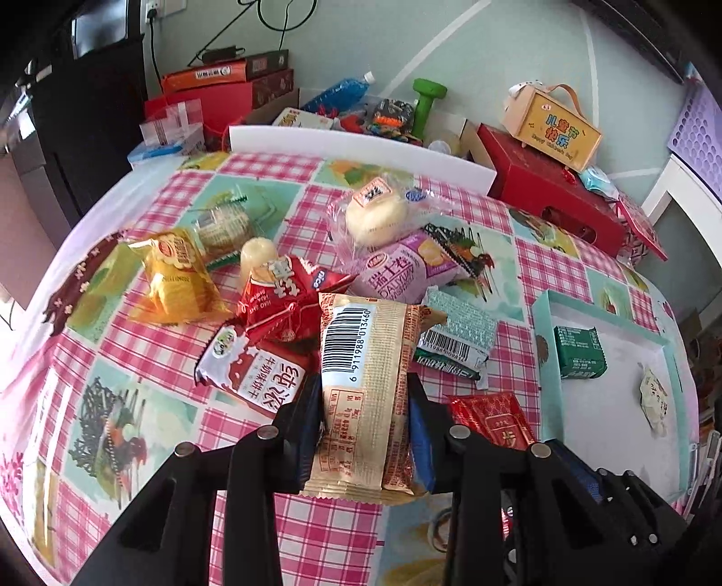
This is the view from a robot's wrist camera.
Input: How far does the camera sit from the white box at (x=361, y=144)? (Unit: inches)
Output: 13.1 in
Input: Relative to the beige barcode snack pack at (x=361, y=397), how far back does the yellow pack at (x=176, y=280) sit? (Unit: inches)
Output: 2.2 in
Input: Verify: the purple pack at (x=402, y=271) has smaller depth from the camera than the red pack at (x=284, y=300). Reply YES or NO.
Output: NO
Input: Less than 30 in between the lens and the spot at pixel (x=506, y=112)? Reply YES or NO.
Output: YES
Input: closest to cam between the spot at pixel (x=540, y=406) and the spot at pixel (x=302, y=211)?
Output: the spot at pixel (x=540, y=406)
Input: What's the range from the camera to the spot at pixel (x=161, y=350)? (Unit: inches)
Output: 6.7 in
